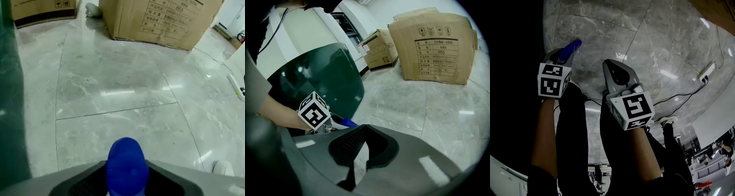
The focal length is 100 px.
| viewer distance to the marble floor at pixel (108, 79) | 33.7 cm |
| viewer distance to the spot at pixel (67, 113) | 24.8 cm |
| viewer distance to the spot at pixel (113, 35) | 46.3 cm |
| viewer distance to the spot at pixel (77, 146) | 21.1 cm |
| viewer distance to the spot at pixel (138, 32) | 46.8 cm |
